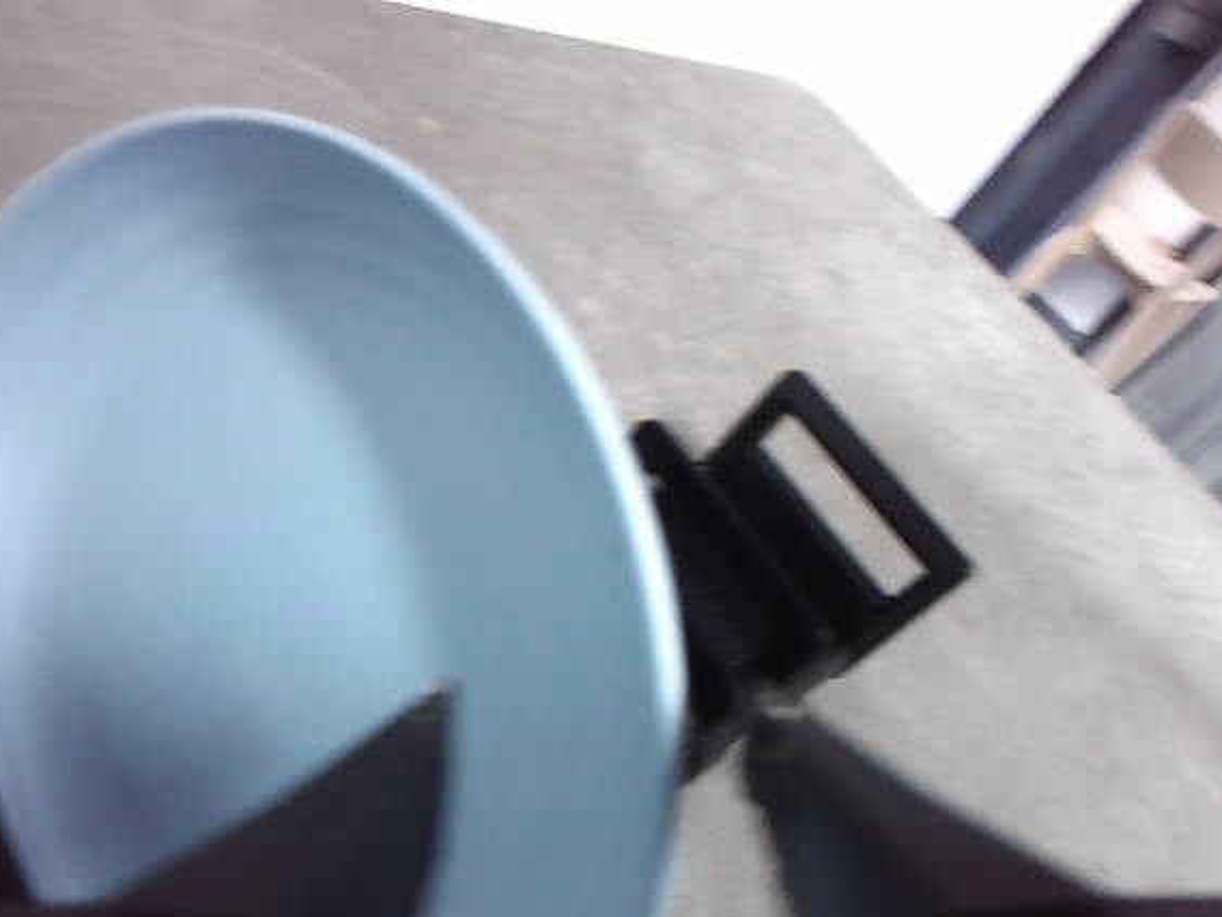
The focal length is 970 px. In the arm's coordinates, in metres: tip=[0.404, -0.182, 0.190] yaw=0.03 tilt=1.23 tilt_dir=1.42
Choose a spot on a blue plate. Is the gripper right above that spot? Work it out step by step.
Blue plate: pixel (265, 461)
Spot straight below the gripper: (603, 716)
Offset right in the picture ≈ -0.054 m
Offset up in the picture ≈ 0.072 m
Picture right, in the arm's axes = (cos(yaw), sin(yaw)) = (cos(0.03), sin(0.03)) = (1.000, 0.030)
Picture up, in the arm's axes = (-sin(yaw), cos(yaw)) = (-0.030, 1.000)
Move = offset right × picture right + offset up × picture up = -0.054 × (1.000, 0.030) + 0.072 × (-0.030, 1.000) = (-0.056, 0.070) m
Target = tip + move = (0.404, -0.182) + (-0.056, 0.070) = (0.348, -0.112) m
Distance to move = √((-0.056)² + 0.070²) = 0.090 m
Lined up (within 0.02 m)? 0.090 ≥ 0.02, so no
